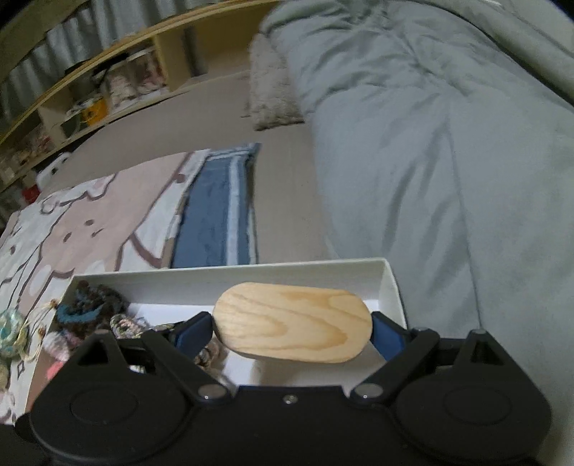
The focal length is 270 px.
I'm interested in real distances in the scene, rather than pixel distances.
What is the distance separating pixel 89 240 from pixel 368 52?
52.7cm

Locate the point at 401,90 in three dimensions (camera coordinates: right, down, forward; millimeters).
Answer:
(131, -192, 263)

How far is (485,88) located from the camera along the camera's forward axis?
0.572 ft

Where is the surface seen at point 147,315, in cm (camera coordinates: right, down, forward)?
(-14.1, 6.5, 22.6)

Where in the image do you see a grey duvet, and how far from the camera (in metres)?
(431, 143), 0.188 metres

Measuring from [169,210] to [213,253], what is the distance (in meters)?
0.106

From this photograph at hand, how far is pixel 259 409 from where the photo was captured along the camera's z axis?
5.0 centimetres

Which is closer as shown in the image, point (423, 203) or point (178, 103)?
point (423, 203)

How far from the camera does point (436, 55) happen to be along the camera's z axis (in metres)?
0.250

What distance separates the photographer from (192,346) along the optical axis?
0.104m

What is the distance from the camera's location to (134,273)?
207 mm

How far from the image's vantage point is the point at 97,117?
0.848 metres

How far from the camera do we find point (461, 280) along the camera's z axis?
0.134 m

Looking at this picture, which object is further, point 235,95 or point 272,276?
point 235,95

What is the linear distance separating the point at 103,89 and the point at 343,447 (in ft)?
4.275

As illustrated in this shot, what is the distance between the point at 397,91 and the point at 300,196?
0.619ft

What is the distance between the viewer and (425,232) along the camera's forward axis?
0.163 metres

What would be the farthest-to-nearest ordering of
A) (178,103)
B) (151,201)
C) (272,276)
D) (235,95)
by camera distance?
(178,103) > (235,95) > (151,201) > (272,276)
